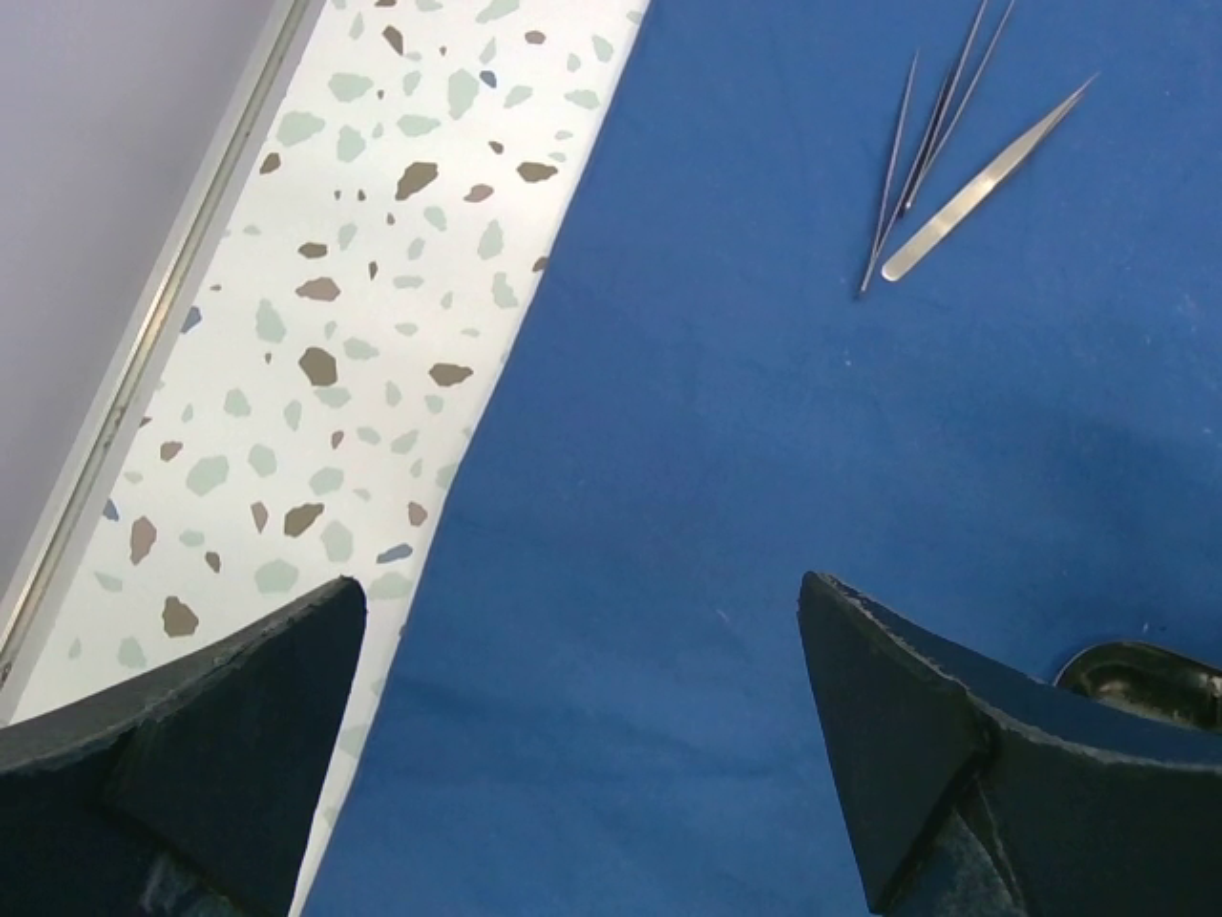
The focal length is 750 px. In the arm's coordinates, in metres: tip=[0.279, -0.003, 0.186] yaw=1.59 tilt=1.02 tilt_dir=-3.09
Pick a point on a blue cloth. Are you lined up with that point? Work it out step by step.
Blue cloth: at (982, 440)
Spot straight below the gripper: (621, 595)
Error right in the picture ≈ 0.156 m
Error up in the picture ≈ 0.066 m
Picture right, in the arm's axes = (cos(yaw), sin(yaw)) = (cos(1.59), sin(1.59)) = (-0.019, 1.000)
Picture up, in the arm's axes = (-sin(yaw), cos(yaw)) = (-1.000, -0.019)
Move = error right × picture right + error up × picture up = 0.156 × (-0.019, 1.000) + 0.066 × (-1.000, -0.019) = (-0.069, 0.155) m
Goal = tip + move = (0.279, -0.003) + (-0.069, 0.155) = (0.210, 0.152) m
Distance to move = √((-0.069)² + 0.155²) = 0.170 m
Lined up (within 0.02 m)? 0.170 ≥ 0.02, so no
